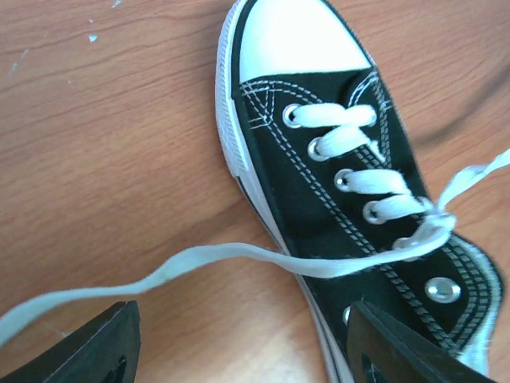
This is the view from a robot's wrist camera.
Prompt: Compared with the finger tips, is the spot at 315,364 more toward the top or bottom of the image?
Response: bottom

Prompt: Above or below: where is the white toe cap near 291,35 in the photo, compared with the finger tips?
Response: above

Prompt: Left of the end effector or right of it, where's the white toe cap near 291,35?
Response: right

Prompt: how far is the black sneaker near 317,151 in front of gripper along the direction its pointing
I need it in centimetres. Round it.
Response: 6 centimetres

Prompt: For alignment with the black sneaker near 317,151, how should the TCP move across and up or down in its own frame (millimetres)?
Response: right 29 millimetres, up 35 millimetres

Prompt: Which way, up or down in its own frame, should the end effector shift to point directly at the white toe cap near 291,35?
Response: up

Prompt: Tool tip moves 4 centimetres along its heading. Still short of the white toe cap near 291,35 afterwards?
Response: yes

